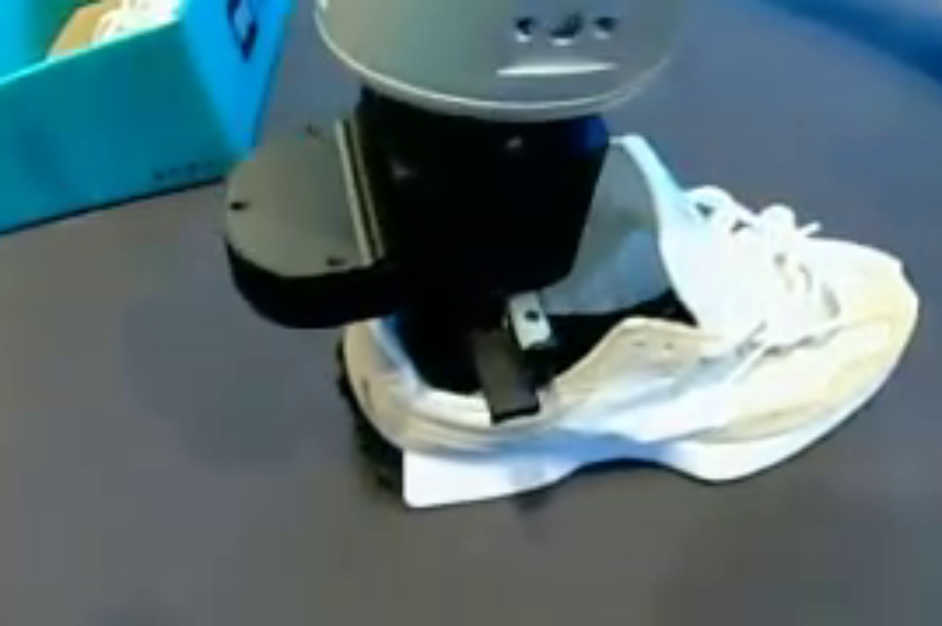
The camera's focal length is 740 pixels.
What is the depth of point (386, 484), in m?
0.367
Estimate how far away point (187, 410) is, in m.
0.389
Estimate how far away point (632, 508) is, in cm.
35.9
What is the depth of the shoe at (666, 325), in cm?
35.4
